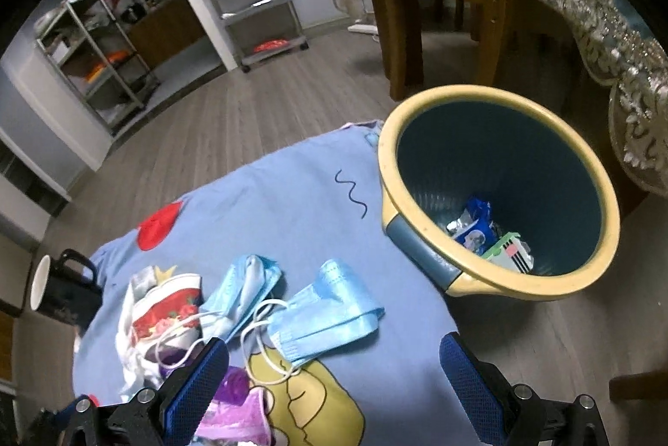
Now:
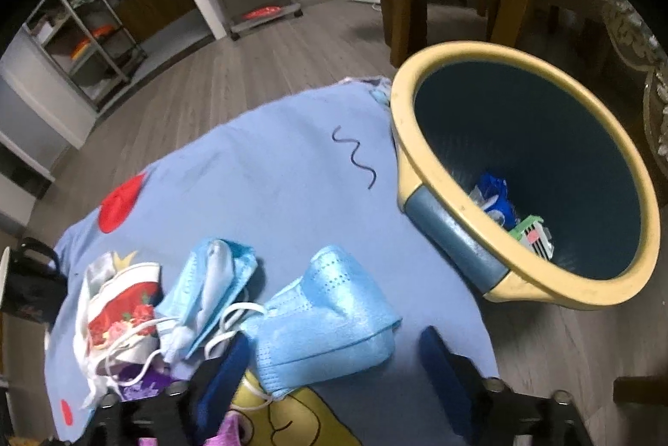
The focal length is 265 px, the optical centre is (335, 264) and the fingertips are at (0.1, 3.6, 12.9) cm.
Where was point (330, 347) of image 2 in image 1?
[332, 323]
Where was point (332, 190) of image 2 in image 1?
[335, 219]
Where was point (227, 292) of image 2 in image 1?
[259, 293]
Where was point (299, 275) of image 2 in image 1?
[312, 281]
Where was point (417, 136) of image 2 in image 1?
[396, 177]
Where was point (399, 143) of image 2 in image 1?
[383, 183]
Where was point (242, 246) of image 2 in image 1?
[270, 260]
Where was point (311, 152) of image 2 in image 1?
[319, 190]
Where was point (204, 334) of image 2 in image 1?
[241, 323]
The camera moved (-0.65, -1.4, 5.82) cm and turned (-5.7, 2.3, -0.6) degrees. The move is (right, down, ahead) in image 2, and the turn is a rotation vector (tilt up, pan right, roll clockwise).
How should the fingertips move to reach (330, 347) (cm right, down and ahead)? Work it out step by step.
Same point in image 1: (332, 323)
Lens distortion: small
Corrected for the turn = (332, 323) rotated by (5.7, -2.3, 0.6) degrees = (321, 296)
Shift in y = 296 - 347 = -51 px
Pixels from centre = 296 - 264 = 32 px
Depth = (focal length * move down - pixels from centre * move ahead) / shift = (265 * (-1.4) - 32 * 5.82) / (-51) = (-371 - 186.24) / (-51) = -557.24 / (-51) = 10.9 cm
Right of the camera = (x - centre x) * depth / focal length = (330 - 335) * 10.9 / 265 = -0.2 cm
Down from the camera = (y - centre y) * depth / focal length = (347 - 264) * 10.9 / 265 = 3.4 cm
Offset = (right, down, depth) - fingertips = (-0.2, 3.4, 10.9) - (0.1, 3.6, 12.9) = (-0.3, -0.2, -2.0) cm
Is that point where the fingertips would close? yes
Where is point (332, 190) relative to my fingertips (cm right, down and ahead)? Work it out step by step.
Same point in image 1: (335, 219)
Lens distortion: small
Corrected for the turn = (335, 219) rotated by (5.7, -2.3, 0.6) degrees = (325, 191)
Shift in x = 325 - 332 = -7 px, too small to triangulate
Estimated depth ~ 16.3 cm
Right of the camera = (x - centre x) * depth / focal length = (332 - 335) * 16.3 / 265 = -0.2 cm
Down from the camera = (y - centre y) * depth / focal length = (190 - 264) * 16.3 / 265 = -4.6 cm
Offset = (right, down, depth) - fingertips = (-0.2, -4.6, 16.3) - (0.1, 3.6, 12.9) = (-0.3, -8.2, 3.4) cm
Is that point where the fingertips would close? no
